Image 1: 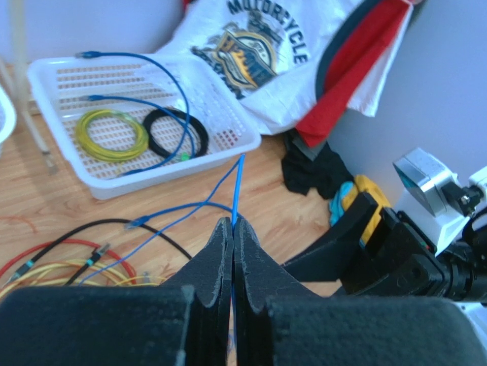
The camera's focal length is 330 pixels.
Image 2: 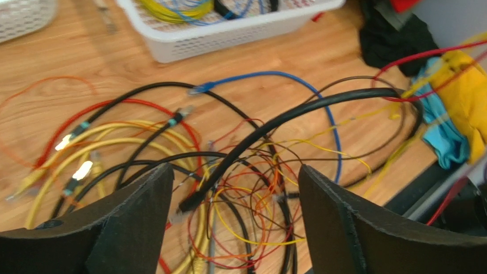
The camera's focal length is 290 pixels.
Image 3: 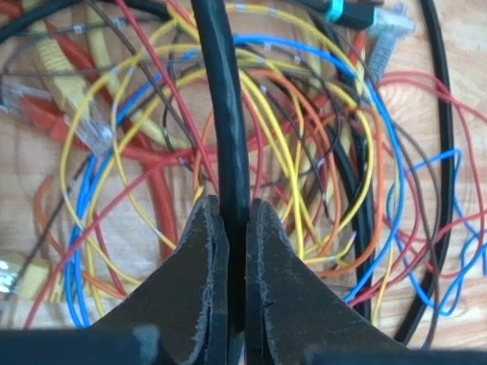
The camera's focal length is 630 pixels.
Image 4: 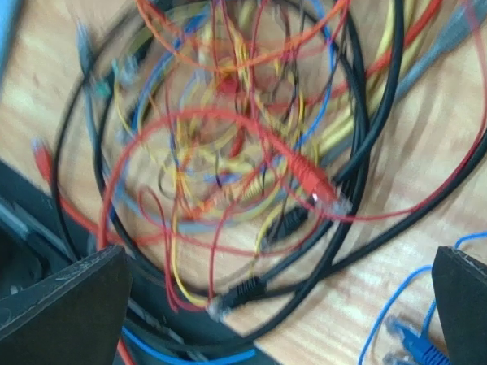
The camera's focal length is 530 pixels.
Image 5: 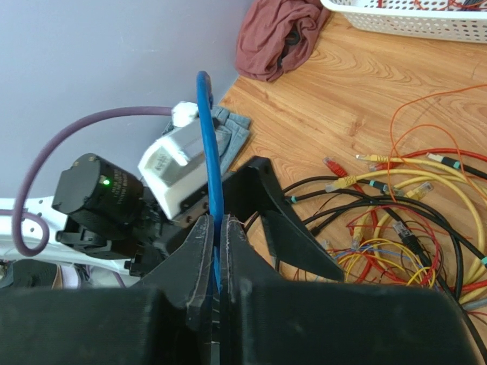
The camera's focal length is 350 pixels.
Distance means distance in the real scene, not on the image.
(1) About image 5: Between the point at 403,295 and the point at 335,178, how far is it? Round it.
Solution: 52 centimetres
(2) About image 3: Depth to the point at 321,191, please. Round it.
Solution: 28 centimetres
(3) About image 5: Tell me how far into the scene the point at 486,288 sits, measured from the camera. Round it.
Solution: 39 centimetres
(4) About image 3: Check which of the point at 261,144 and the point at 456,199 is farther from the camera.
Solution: the point at 456,199
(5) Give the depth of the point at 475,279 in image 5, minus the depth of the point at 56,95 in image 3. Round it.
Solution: 18 centimetres
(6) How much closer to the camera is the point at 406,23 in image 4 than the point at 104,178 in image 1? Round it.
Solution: 26 centimetres
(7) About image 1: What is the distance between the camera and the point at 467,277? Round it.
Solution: 26 centimetres
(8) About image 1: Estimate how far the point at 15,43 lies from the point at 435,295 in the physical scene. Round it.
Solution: 57 centimetres
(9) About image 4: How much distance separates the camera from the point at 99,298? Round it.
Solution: 13 centimetres
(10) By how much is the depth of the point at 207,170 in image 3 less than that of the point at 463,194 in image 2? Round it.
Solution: 26 centimetres
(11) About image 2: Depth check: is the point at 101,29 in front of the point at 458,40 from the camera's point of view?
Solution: yes
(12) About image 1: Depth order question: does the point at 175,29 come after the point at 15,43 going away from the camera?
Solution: yes
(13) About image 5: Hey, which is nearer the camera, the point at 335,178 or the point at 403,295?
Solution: the point at 403,295
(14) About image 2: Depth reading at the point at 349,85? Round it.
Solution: 54 centimetres
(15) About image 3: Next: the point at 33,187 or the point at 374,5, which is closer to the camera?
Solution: the point at 33,187
